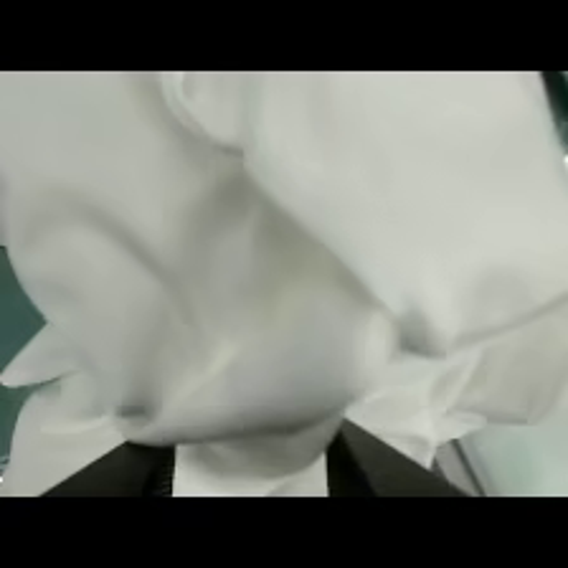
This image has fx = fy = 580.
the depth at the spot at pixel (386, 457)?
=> 0.156 meters
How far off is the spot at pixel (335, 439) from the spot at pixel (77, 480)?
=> 0.076 meters
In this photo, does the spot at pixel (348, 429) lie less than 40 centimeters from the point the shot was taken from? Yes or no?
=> yes
